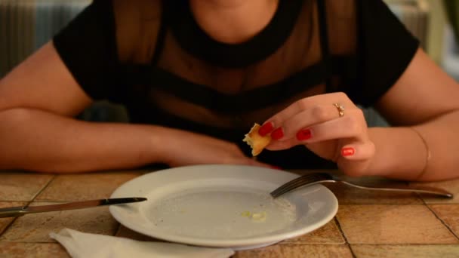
In this image, the depth of the fork is roughly 877 mm.
The Euclidean distance from the fork located at <334, 179> to the spot at <72, 38> measures 430 mm.
A string stretched from the white plate located at <223, 205> to the bitten food piece located at <257, 139> would measure 84 mm.
From the viewpoint of this photo, the bitten food piece located at <257, 139> is 862 mm away.
Straight-line distance, the spot at <400, 118> to the spot at <192, 66>: 306 mm.
From where the picture was taken, the white plate is about 836 mm away.
The estimated depth of the spot at <186, 69> from the camera is 1118 mm.
